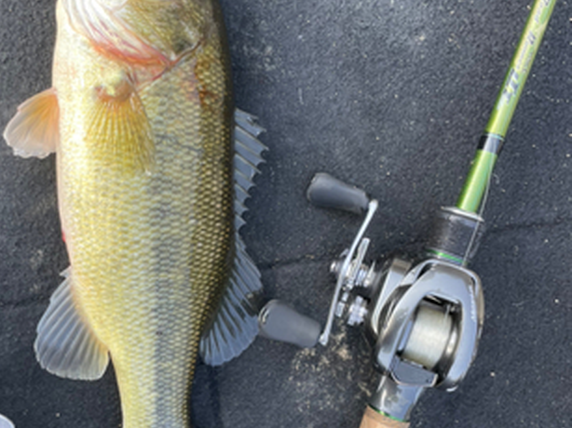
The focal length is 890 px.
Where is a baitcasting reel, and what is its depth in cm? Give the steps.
Position in the image: (397, 302)
Opposite edges: (308, 188), (461, 380)
Apparent span = √((461 − 308)² + (380 − 188)²) = 246 px
True span ≈ 11.8 cm
Distance from the camera = focal length × true span / apparent span = 890 × 11.8 / 246 = 42.7 cm
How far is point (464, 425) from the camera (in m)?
0.528
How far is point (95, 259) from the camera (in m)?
0.449
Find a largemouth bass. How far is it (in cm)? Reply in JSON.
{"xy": [146, 192], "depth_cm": 43.5}
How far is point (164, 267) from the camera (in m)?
0.447
